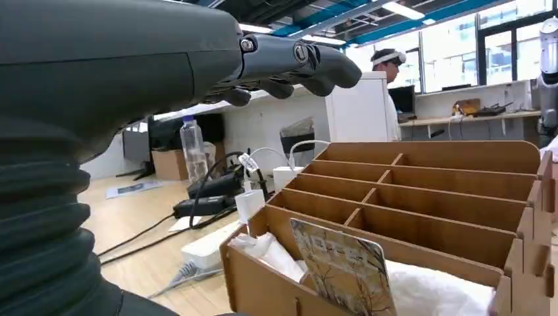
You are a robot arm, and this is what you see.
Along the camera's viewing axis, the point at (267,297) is 21 cm out.
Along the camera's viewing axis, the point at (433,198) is 21 cm out.
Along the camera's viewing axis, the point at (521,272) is 15 cm out.
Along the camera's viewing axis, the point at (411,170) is 24 cm out.
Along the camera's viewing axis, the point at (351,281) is 14 cm out.
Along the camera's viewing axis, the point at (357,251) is 12 cm out.
